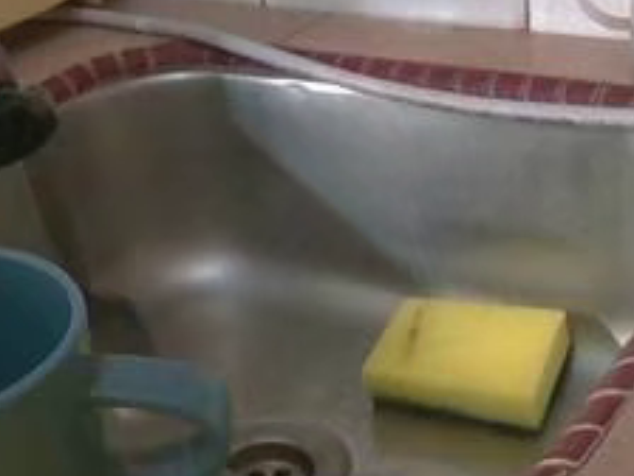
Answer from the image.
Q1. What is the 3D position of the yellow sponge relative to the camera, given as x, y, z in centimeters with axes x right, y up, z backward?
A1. 12.4, -6.9, -59.1

